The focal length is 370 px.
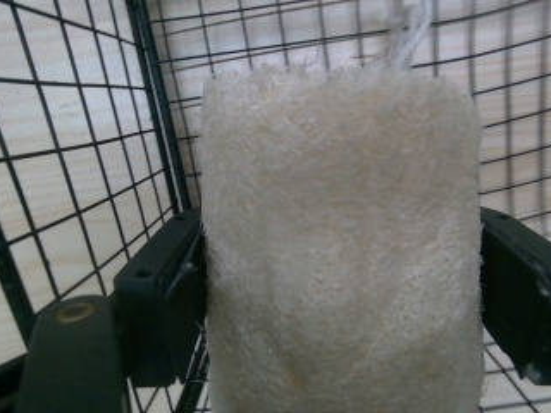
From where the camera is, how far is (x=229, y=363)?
0.252 feet

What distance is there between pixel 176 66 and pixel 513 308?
0.406 feet

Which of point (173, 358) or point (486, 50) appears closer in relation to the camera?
point (173, 358)

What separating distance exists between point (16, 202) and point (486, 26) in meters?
0.18

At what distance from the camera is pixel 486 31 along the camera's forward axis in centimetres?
12.6

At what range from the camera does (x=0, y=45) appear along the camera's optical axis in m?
0.13

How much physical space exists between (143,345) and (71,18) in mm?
117

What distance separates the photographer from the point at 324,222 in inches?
2.65

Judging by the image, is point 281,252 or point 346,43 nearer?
point 281,252

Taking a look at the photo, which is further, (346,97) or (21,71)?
(21,71)

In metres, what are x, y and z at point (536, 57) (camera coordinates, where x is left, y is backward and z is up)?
(-0.094, -0.128, 0.054)

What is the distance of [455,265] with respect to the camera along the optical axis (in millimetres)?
70

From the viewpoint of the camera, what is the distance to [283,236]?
69 millimetres

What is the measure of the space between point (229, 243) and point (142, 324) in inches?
0.83

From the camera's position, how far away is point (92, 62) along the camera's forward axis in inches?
5.24

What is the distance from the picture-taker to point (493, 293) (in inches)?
3.11

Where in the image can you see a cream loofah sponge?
(341, 155)

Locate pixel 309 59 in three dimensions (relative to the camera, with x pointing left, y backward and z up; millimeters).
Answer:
(-12, -131, 52)
